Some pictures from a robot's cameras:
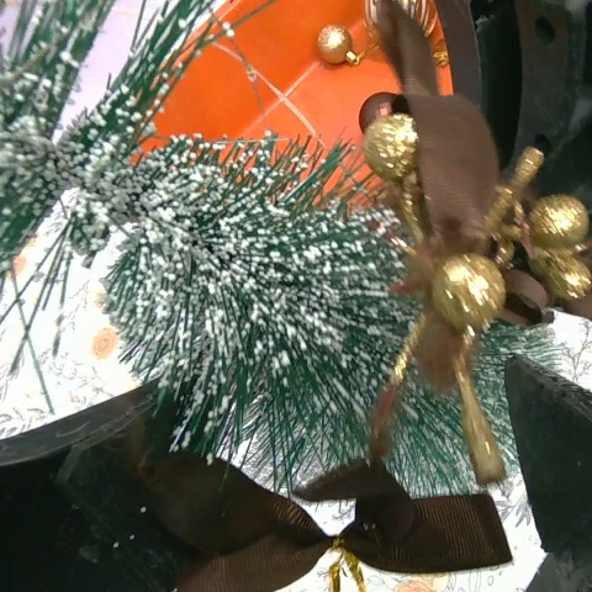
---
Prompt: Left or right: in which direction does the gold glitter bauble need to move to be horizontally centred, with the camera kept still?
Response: Left

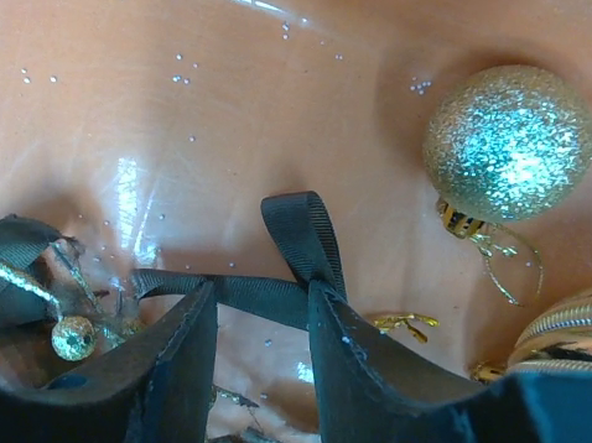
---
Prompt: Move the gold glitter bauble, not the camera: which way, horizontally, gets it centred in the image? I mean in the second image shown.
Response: Left

